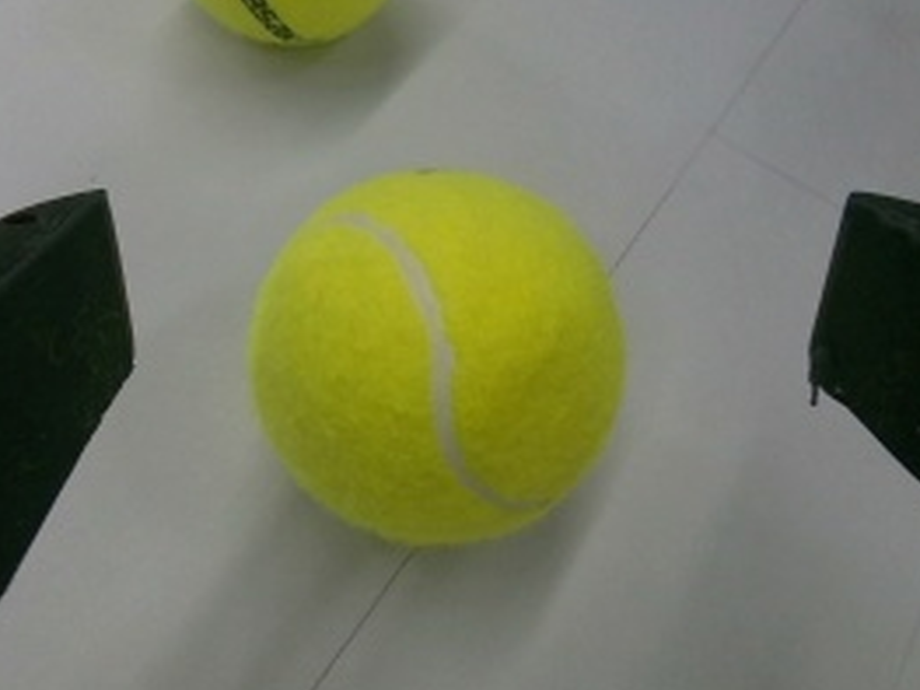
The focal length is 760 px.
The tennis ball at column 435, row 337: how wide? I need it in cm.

Maybe 6.1 centimetres.

